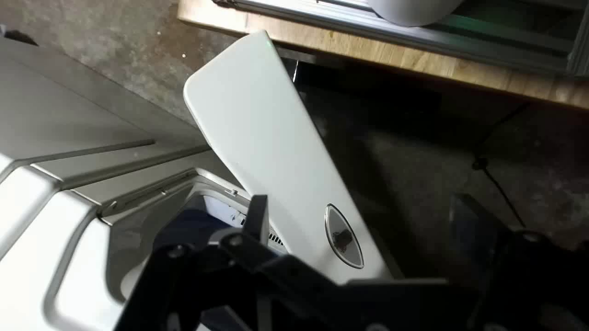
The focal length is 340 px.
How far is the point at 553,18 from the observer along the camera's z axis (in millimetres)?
441

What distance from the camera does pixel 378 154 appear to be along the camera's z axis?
1267mm

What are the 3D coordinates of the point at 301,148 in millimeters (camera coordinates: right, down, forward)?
(5, -23, 406)

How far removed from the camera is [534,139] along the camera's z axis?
1208 millimetres

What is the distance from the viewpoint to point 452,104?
121.1 centimetres

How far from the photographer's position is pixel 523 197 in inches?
49.00

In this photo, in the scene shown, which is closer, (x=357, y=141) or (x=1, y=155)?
(x=1, y=155)

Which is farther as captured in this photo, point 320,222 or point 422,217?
point 422,217

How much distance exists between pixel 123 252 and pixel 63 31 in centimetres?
121.3

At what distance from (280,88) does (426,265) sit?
1163 millimetres

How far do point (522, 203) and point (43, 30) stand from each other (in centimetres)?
193.6

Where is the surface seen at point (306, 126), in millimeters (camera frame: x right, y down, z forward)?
(11, -49, 405)

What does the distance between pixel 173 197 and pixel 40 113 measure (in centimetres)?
29.8

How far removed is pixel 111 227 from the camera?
0.485 m

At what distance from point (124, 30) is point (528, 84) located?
1.339 meters

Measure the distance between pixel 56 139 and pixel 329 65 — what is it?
0.851 m

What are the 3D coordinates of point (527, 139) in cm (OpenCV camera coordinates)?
(82.5, -10.2, 120.9)

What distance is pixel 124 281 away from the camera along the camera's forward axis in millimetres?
491

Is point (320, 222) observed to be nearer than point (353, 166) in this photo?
Yes

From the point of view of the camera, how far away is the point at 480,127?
121.6 cm

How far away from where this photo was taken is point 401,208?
1.294 metres
